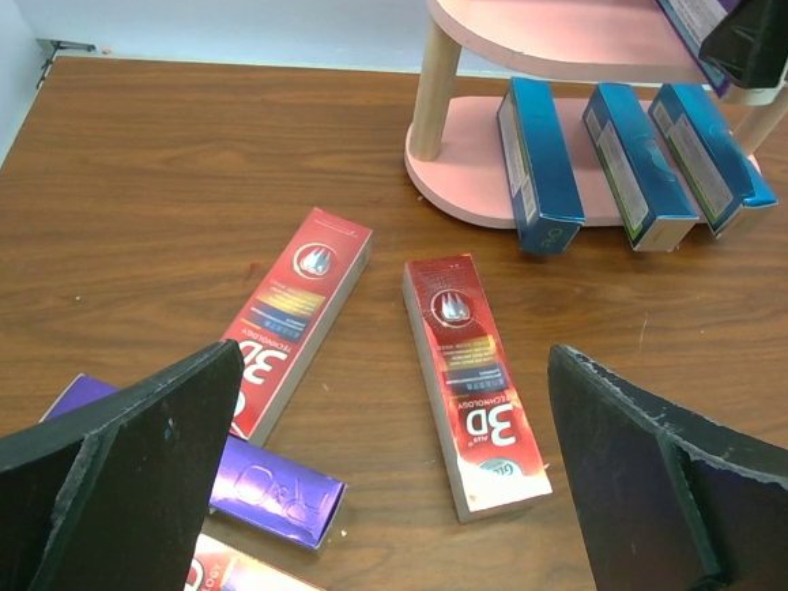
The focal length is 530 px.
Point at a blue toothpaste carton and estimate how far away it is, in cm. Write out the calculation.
Position in the image: (653, 203)
Opposite edges: (608, 179), (662, 154)
Apparent size = √((662 − 608)² + (179 − 154)²) = 60 px
Real size ≈ 5.4 cm
Depth = focal length × real size ÷ apparent size = 530 × 5.4 ÷ 60 = 47.7 cm
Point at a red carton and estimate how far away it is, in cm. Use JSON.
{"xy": [493, 460], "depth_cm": 34.8}
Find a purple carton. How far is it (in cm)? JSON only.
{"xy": [264, 489], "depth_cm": 31.2}
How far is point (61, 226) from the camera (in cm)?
45.5
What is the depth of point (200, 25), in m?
0.611
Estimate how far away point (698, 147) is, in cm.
53.1
